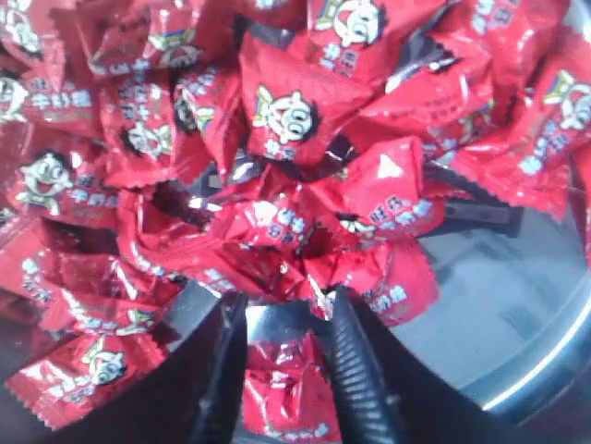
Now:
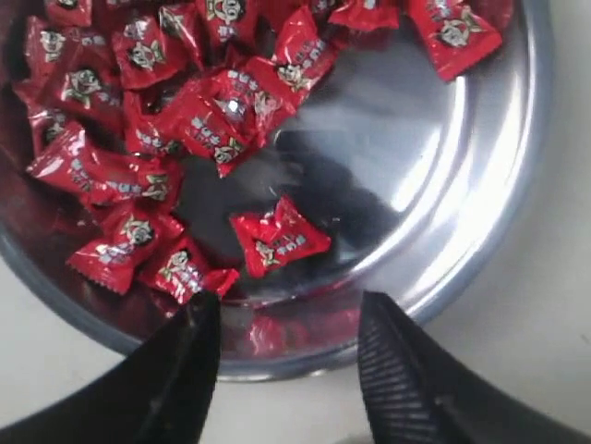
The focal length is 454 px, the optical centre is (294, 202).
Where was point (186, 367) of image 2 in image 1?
on the gripper
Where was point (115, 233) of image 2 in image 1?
[75, 359]
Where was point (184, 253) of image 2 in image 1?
hidden
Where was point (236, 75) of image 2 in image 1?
[275, 212]
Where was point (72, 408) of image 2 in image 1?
on the gripper
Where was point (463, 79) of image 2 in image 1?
out of view
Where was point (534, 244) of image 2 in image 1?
out of view
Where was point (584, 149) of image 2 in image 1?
out of view
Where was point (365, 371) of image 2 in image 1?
on the gripper
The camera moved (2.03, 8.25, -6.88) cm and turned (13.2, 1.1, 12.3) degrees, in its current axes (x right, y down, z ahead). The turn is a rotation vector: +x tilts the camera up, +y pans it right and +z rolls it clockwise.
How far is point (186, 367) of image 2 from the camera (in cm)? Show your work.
In image 1: it moves with the camera, so can't triangulate
Estimated depth ≈ 8.6 cm
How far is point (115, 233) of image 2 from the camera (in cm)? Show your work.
In image 1: (75, 359)
Lens distortion: small
With the camera's turn undone = (75, 359) rotated by (-13.2, -1.1, -12.3) degrees = (91, 544)
Disparity in y = 544 − 233 = 311 px
Pixels from centre = 544 − 202 = 342 px
Depth = (focal length × move down − pixels from centre × move ahead) ÷ disparity = (454 × 8.25 − 342 × (-6.88)) ÷ 311 = (3745.5 − (-2352.96)) ÷ 311 = 6098.46 ÷ 311 = 19.6 cm
